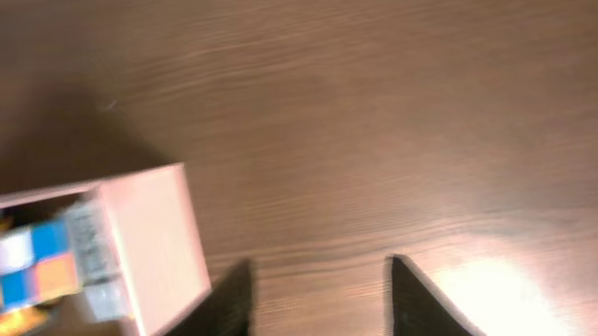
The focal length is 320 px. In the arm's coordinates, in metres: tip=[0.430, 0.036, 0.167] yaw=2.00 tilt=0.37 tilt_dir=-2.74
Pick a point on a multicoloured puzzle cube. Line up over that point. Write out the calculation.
Multicoloured puzzle cube: pixel (37, 267)
Going straight down, the gripper lands at: (310, 187)
Error right in the picture ≈ -0.188 m
Error up in the picture ≈ -0.050 m
Picture right, in the arm's axes = (cos(yaw), sin(yaw)) = (cos(2.00), sin(2.00)) = (-0.416, 0.909)
Picture up, in the arm's axes = (-sin(yaw), cos(yaw)) = (-0.909, -0.416)
Move = error right · picture right + error up · picture up = -0.188 · (-0.416, 0.909) + (-0.050) · (-0.909, -0.416) = (0.124, -0.150) m
Target = tip + move = (0.430, 0.036) + (0.124, -0.150) = (0.554, -0.114) m
Distance to move = √(0.124² + (-0.150)²) = 0.195 m
Lined up before moving (within 0.02 m)? 0.195 ≥ 0.02, so no
